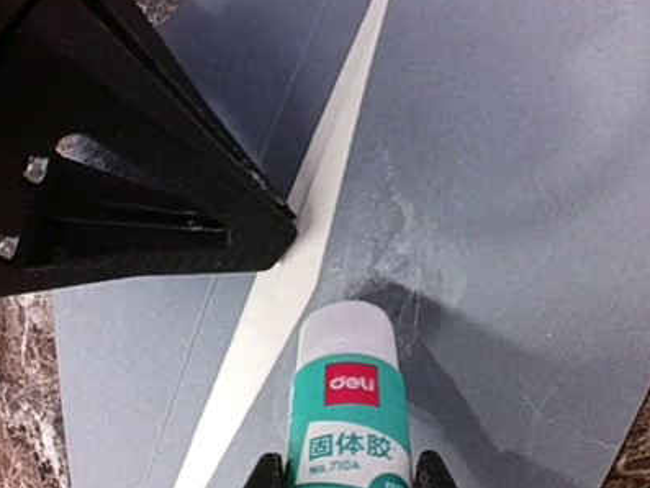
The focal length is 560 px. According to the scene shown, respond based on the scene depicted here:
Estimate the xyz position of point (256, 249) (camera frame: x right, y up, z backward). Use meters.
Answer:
(-0.016, -0.001, -0.130)

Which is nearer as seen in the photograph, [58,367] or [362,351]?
[362,351]

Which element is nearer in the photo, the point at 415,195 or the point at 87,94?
the point at 87,94

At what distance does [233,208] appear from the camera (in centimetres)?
11.8

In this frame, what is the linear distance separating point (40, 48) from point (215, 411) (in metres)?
0.104

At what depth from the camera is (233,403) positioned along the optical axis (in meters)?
0.144

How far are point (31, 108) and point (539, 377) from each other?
11.3cm

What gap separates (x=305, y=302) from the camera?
5.42 inches

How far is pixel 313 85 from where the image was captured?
142mm

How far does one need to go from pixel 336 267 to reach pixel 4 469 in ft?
0.523

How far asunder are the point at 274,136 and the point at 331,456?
8.7 cm

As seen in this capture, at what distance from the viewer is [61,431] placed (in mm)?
170

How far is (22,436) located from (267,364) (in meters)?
0.112

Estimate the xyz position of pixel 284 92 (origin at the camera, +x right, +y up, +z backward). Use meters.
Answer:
(-0.011, 0.040, -0.145)

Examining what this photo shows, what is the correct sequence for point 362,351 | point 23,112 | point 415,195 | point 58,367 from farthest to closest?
point 58,367
point 415,195
point 362,351
point 23,112

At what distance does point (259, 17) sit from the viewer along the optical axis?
15.0 cm

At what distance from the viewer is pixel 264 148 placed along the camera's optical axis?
5.71 inches

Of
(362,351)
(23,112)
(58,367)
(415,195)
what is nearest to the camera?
(23,112)

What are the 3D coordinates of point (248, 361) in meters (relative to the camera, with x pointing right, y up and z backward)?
(-0.020, -0.030, -0.143)

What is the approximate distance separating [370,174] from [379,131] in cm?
1.1

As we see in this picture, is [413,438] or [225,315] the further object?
[225,315]

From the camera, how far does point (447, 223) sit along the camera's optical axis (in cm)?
12.6

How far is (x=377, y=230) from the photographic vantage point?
132 millimetres
